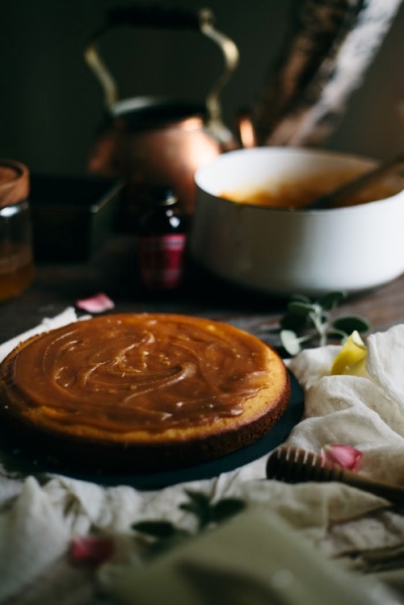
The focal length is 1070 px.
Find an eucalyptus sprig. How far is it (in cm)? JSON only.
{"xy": [195, 508], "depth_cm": 79.0}
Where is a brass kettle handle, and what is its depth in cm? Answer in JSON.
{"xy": [173, 22], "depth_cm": 125.4}
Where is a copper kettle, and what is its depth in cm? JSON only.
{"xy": [158, 119], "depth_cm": 127.3}
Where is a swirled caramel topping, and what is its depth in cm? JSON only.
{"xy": [140, 372], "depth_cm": 90.0}
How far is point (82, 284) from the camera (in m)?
1.153
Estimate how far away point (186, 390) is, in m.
0.877
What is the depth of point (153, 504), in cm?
80.8
